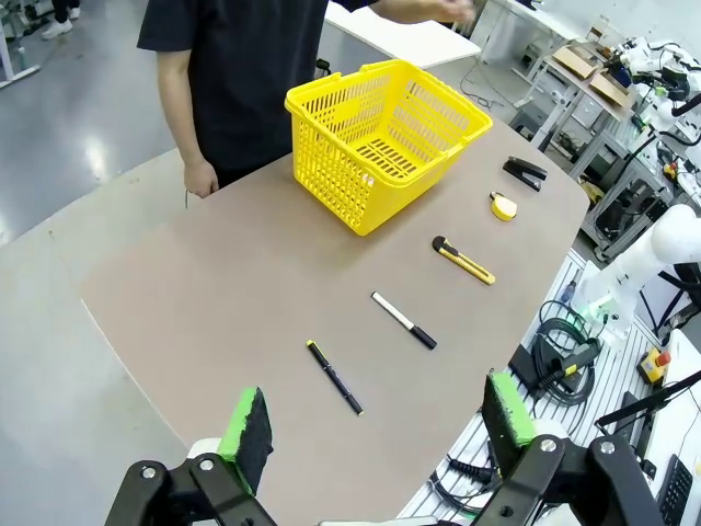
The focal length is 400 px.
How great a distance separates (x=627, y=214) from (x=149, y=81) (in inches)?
136.67

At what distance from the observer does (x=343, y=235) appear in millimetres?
717

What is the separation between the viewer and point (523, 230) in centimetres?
86.3

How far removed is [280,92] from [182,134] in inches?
9.75

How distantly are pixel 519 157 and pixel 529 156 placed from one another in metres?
0.055

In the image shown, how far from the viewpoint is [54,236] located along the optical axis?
146.8cm

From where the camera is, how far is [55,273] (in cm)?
137.5

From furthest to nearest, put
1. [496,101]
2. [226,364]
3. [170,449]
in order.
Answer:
[496,101] > [170,449] > [226,364]

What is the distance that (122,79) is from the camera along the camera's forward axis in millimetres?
2215

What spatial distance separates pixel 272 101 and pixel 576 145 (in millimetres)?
3283

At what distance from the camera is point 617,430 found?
78.9 cm

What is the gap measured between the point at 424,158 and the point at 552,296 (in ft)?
1.691

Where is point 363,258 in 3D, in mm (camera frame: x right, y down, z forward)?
(25, -15, 702)

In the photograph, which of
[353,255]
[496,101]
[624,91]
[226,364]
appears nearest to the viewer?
[226,364]

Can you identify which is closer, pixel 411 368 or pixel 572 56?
pixel 411 368

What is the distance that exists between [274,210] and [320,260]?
0.424 ft

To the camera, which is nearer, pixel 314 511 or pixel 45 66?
pixel 314 511

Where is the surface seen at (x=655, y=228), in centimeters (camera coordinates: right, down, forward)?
(75.4, -9.4, 76.7)

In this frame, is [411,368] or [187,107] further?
[187,107]

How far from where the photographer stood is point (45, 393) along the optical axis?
44.14 inches

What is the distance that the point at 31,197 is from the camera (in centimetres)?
157.3

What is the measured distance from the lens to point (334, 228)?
0.720 meters

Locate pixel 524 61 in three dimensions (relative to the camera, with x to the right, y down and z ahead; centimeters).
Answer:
(227.4, -265.6, 433.1)
